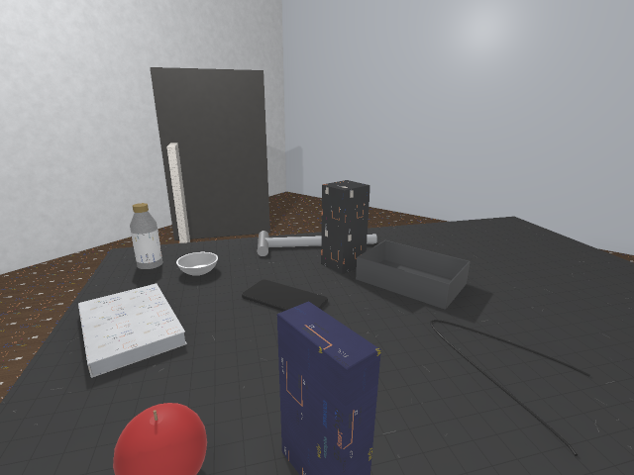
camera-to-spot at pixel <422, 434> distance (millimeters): 405
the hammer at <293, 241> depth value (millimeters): 908
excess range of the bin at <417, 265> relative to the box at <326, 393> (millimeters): 512
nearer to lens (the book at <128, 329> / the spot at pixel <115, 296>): book at <128, 329>
